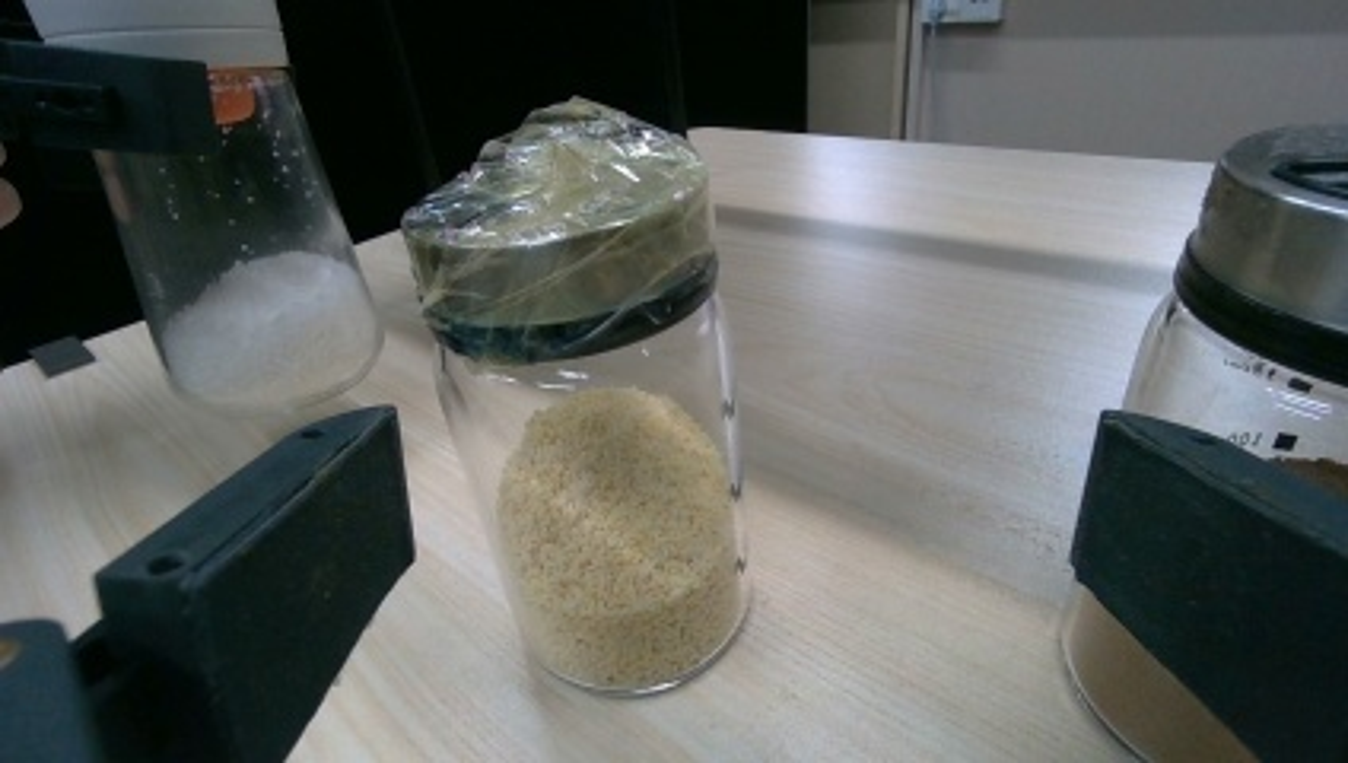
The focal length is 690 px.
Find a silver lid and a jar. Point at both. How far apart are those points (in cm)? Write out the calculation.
Silver lid: pixel (1270, 236), depth ≈ 9.0 cm
Jar: pixel (564, 255), depth ≈ 10.4 cm
Difference across the image ≈ 9.5 cm
Depth difference = 10.4 - 9.0 = 1.4 cm
Total distance = √(difference across the image² + depth difference²) = √(9.5² + 1.4²) = 9.6 cm
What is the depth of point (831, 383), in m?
0.260
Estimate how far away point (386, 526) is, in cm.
8.5
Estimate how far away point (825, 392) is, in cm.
25.5
